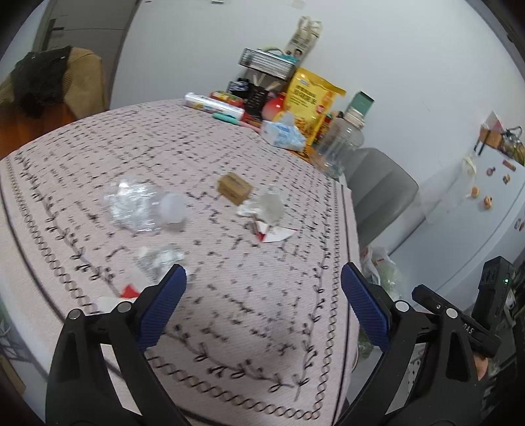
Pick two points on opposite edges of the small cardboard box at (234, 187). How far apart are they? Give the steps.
Real size ≈ 3.9 cm
Endpoints: (226, 198), (242, 177)
Size in the image = √((242 - 226)² + (198 - 177)²) = 26 px
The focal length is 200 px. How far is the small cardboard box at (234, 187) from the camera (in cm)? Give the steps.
Distance = focal length × real size / size in the image = 200 × 3.9 / 26 = 30.0 cm
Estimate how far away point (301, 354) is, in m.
0.172
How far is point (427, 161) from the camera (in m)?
0.834
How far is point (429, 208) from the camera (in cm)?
86.5
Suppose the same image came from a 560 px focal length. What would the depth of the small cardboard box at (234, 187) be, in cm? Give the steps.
Distance = focal length × real size / size in the image = 560 × 3.9 / 26 = 84.0 cm
